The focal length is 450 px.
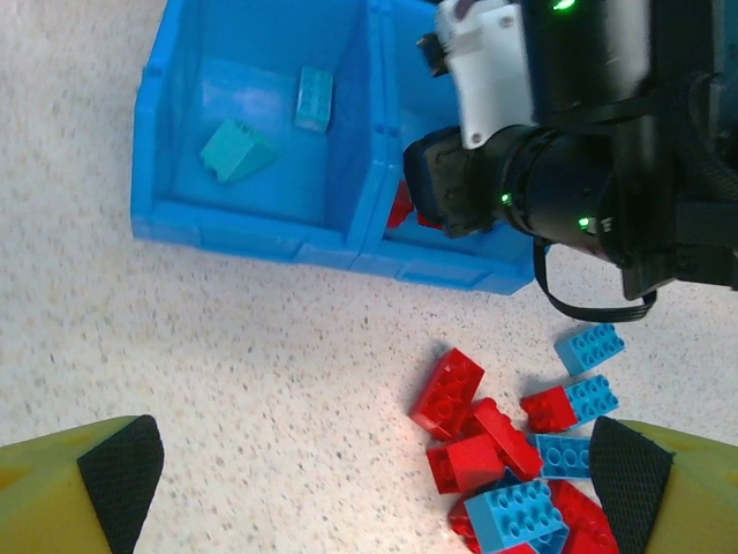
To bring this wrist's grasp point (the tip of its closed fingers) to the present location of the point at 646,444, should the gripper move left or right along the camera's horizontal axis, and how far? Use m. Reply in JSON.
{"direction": "right", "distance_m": 0.046}

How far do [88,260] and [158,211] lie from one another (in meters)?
0.07

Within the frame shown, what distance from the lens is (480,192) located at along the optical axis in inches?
10.43

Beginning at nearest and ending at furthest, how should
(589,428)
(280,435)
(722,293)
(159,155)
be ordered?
(159,155)
(280,435)
(589,428)
(722,293)

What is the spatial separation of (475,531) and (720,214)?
0.747 feet

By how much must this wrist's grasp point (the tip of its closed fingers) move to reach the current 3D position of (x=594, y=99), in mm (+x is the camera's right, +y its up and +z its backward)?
(83, 100, -74)

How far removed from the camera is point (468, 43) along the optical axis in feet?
0.80

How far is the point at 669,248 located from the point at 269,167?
0.31 m

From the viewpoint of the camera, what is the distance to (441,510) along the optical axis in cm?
31.8

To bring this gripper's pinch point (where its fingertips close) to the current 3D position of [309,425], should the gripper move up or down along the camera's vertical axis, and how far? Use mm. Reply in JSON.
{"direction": "down", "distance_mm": 70}

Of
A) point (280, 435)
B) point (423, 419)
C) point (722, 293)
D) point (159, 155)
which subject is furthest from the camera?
point (722, 293)

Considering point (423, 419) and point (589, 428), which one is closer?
point (423, 419)

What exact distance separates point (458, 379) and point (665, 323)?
30.1cm

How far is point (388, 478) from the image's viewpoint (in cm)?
31.6

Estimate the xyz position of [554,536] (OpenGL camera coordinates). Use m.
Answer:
(0.132, -0.186, -0.318)

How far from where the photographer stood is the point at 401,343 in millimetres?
367

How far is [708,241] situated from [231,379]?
275mm

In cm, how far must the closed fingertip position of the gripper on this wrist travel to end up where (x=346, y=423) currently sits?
24.1

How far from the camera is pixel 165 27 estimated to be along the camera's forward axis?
0.928ft

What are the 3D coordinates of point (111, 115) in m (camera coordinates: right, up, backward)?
(-0.212, 0.132, -0.366)

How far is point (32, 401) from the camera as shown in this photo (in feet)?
0.86

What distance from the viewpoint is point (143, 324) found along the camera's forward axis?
0.30m

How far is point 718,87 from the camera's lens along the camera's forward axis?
5.93 inches

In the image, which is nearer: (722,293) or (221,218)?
(221,218)

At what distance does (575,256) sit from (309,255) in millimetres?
316

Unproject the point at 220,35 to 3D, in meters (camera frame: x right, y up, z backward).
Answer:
(-0.135, 0.220, -0.407)

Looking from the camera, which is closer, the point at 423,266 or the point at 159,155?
the point at 159,155
